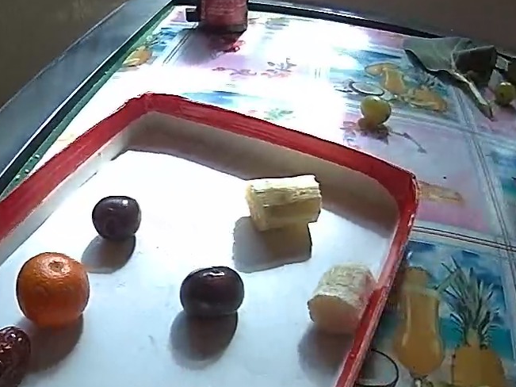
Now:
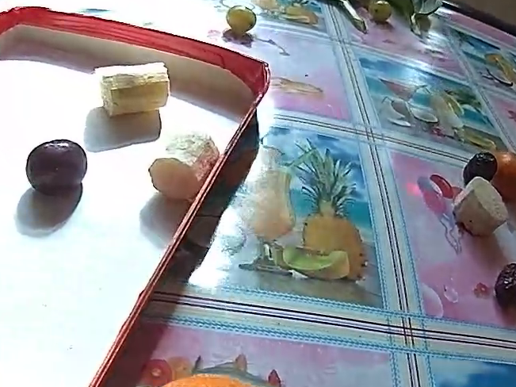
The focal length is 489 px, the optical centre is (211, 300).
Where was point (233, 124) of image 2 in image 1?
[382, 241]
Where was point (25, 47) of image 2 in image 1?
[158, 137]
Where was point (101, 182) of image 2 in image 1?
[255, 309]
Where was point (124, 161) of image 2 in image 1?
[277, 284]
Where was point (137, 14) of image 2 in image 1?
[268, 99]
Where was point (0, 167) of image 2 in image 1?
[148, 283]
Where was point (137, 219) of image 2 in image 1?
[295, 354]
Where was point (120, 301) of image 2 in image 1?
out of view
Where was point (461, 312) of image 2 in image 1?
out of view
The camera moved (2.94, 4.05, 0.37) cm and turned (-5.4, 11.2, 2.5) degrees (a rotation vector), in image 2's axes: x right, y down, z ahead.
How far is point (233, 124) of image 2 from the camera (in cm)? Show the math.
Same point in image 1: (382, 241)
Lens distortion: too large to triangulate
Depth by eye ≈ 27.5 cm
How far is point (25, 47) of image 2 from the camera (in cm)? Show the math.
Same point in image 1: (158, 137)
Lens distortion: too large to triangulate
Depth by eye ≈ 30.0 cm
